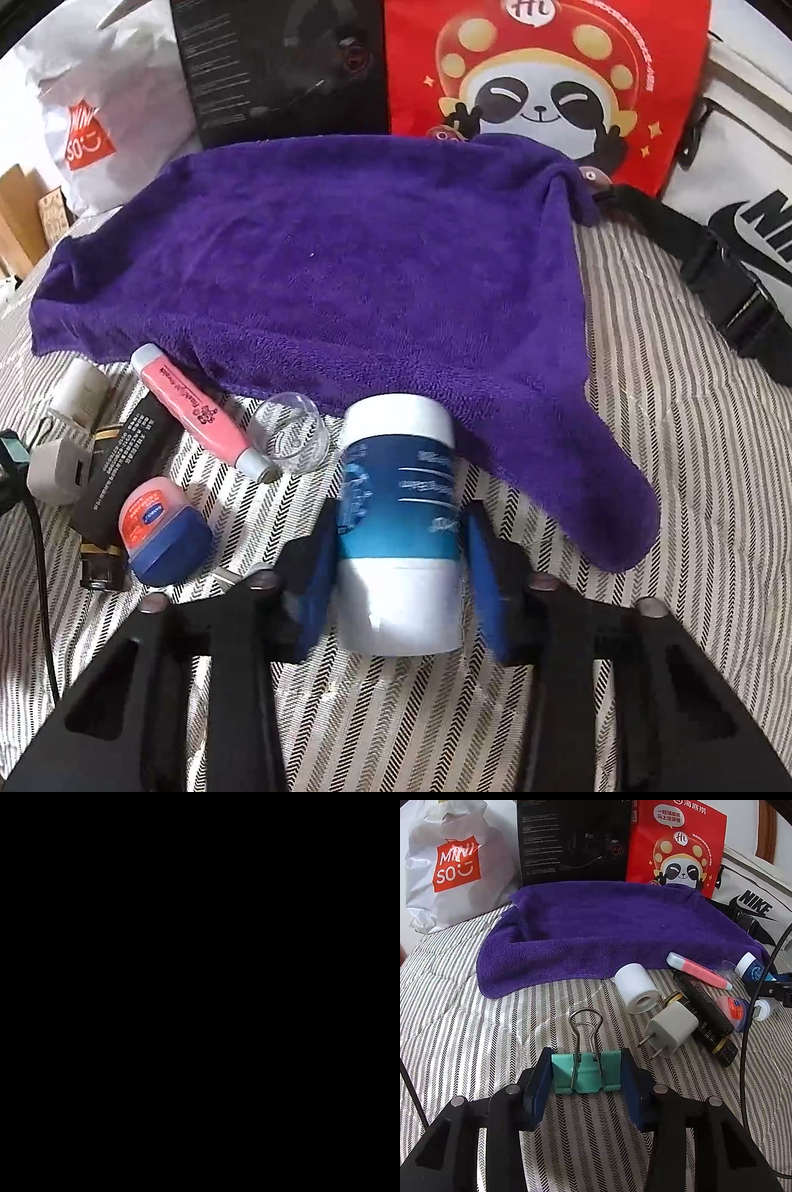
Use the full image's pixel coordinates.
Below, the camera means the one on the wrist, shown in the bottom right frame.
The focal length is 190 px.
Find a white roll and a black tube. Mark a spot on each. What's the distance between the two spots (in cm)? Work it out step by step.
White roll: at (636, 987), depth ≈ 13.5 cm
Black tube: at (709, 1019), depth ≈ 12.8 cm
Offset in the image plane ≈ 6.6 cm
Depth offset = 13.5 − 12.8 = 0.7 cm
Total distance = √(offset in the image plane² + depth offset²) = √(6.6² + 0.7²) = 6.6 cm
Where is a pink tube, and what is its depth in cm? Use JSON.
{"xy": [700, 970], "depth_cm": 16.1}
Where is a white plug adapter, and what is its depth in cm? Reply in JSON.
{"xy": [669, 1030], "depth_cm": 11.1}
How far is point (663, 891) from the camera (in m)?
0.29
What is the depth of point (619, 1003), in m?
0.16
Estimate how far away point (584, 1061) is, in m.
0.11
